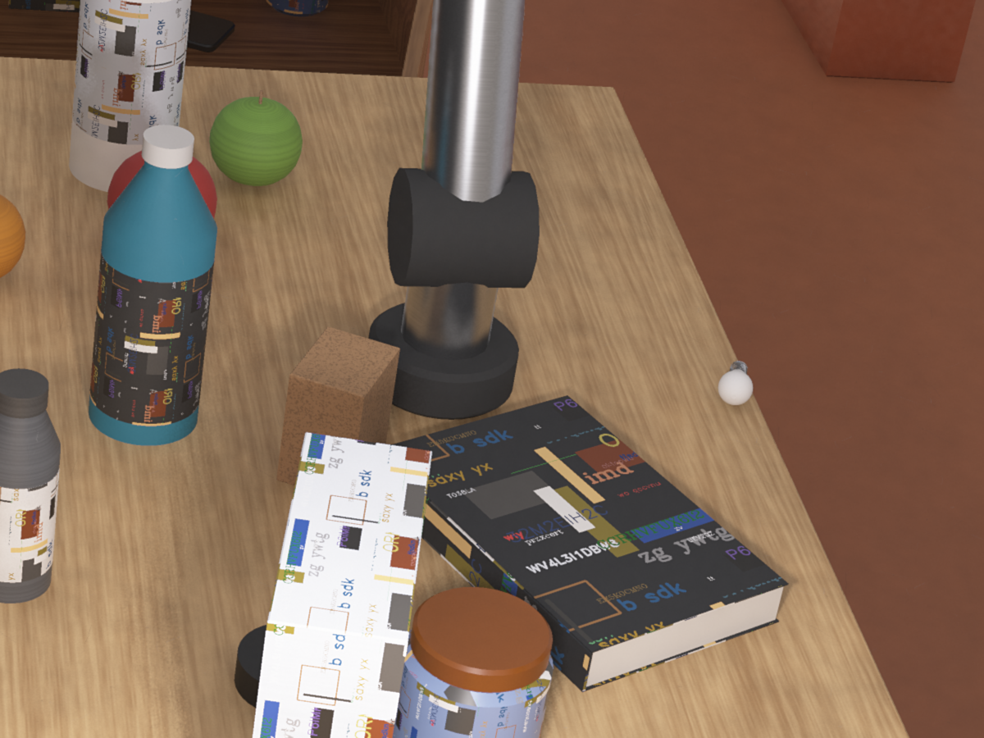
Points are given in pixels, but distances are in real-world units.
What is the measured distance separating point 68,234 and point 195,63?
88.5cm

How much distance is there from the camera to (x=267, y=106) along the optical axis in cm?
198.2

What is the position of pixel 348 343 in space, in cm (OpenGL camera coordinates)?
(-8.8, 1.5, -169.5)

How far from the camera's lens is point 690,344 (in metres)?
1.91

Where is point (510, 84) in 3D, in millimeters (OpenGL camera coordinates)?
(11, 177, -1718)

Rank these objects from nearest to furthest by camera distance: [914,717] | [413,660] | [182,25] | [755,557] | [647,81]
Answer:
1. [413,660]
2. [755,557]
3. [182,25]
4. [914,717]
5. [647,81]

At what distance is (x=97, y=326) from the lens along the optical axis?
1.69 m

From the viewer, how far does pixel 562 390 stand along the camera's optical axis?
6.015 feet

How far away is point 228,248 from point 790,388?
174.3 cm

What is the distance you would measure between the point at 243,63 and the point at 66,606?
4.256 feet

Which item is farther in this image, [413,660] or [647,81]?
[647,81]

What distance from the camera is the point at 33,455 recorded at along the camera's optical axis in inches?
59.57

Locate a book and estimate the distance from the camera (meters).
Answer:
(589, 541), 1.642 meters

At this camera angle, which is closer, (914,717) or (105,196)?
(105,196)

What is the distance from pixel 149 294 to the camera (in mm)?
1652

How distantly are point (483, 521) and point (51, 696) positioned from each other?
0.29m

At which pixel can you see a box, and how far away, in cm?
(338,394), 165.4 cm

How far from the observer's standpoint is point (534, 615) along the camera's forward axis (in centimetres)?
144.0

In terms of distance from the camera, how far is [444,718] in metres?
1.41
